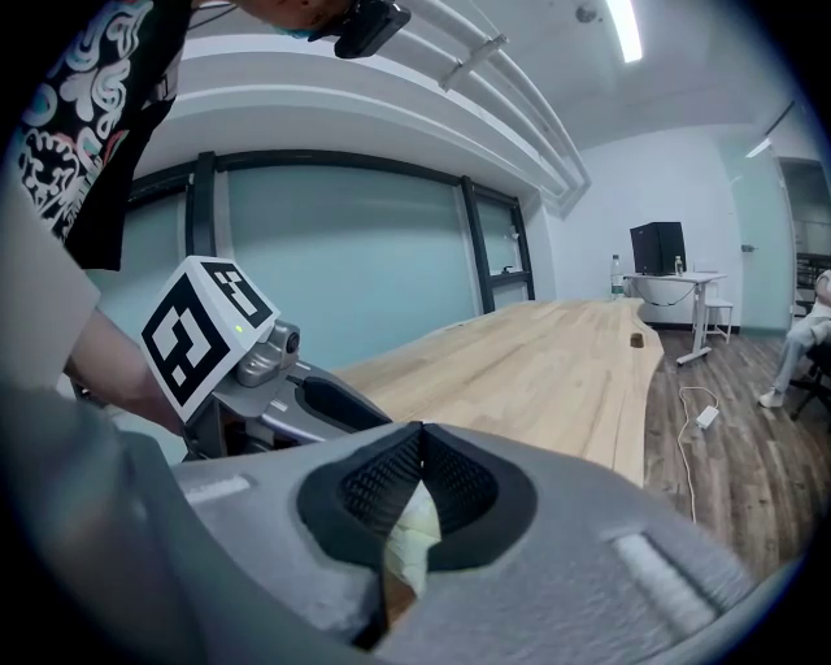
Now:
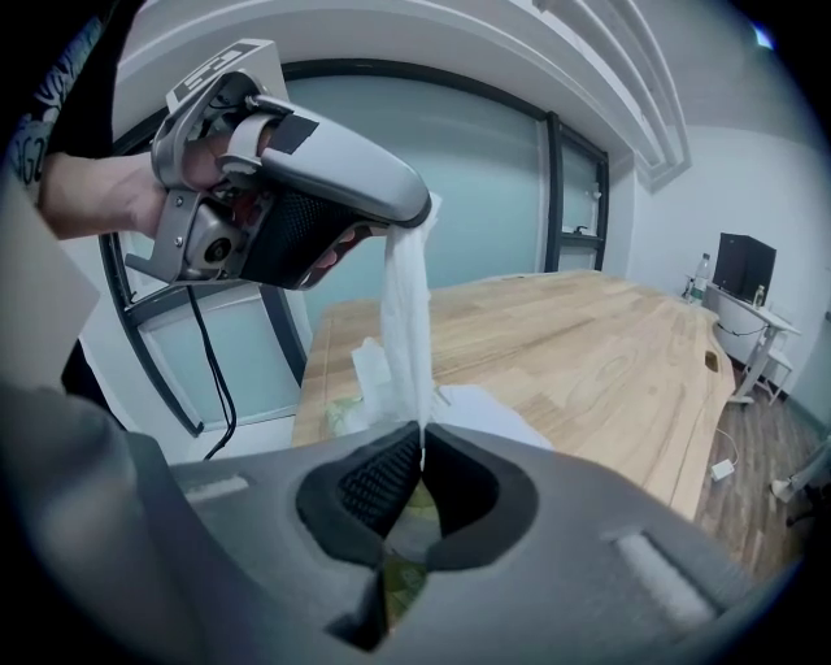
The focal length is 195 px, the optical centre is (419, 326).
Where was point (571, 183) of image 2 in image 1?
[491, 232]
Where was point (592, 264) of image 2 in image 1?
[525, 294]
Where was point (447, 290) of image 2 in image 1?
[397, 351]
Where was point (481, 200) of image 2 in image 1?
[415, 265]
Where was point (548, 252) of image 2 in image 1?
[483, 296]
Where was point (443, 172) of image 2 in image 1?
[378, 246]
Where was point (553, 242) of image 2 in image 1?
[485, 286]
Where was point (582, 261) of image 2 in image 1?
[515, 295]
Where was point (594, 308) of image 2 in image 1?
[523, 335]
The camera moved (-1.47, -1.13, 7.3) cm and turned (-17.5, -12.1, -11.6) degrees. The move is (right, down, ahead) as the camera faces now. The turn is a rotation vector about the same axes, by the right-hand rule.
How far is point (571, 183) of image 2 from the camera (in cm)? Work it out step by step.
Match in image 1: (491, 232)
Lens distortion: too large to triangulate
Depth: about 113.9 cm
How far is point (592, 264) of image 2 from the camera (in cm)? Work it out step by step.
Match in image 1: (525, 294)
Lens distortion: too large to triangulate
Depth: about 161.8 cm
